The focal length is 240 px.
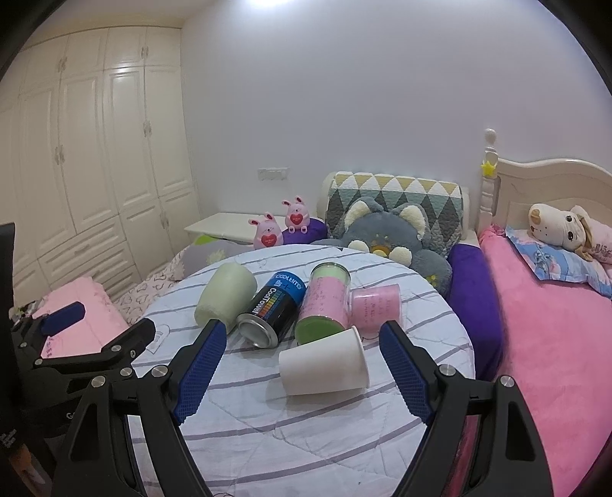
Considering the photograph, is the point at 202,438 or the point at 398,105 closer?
the point at 202,438

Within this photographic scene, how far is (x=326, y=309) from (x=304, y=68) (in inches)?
54.88

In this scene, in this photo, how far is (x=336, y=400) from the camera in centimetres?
22.5

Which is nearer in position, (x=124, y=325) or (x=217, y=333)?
(x=217, y=333)

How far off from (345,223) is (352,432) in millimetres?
928

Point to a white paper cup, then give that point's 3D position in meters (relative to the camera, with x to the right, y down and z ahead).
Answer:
(325,361), at (0.023, 0.097, 0.215)

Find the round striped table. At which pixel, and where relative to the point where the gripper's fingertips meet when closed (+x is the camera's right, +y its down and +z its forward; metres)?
(306,440), offset (0.003, 0.140, 0.056)

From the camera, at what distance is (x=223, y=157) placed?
5.386 ft

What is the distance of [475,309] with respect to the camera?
1.668 ft

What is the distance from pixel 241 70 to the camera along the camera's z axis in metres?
1.199

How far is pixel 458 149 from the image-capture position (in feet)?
2.831

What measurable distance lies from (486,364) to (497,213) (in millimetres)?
823

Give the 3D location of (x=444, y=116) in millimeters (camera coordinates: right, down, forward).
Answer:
(681, -695, 819)

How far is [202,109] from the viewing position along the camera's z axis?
4.967 feet

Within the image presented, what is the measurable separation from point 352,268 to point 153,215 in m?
1.858

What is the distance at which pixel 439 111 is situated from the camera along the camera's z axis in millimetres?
818

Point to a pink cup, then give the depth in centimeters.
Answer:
[377, 305], 29.8 centimeters

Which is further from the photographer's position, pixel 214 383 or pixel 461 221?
pixel 461 221

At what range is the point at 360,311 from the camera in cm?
30.3

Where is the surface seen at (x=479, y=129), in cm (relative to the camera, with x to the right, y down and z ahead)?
(84.1, -63.1, 74.8)
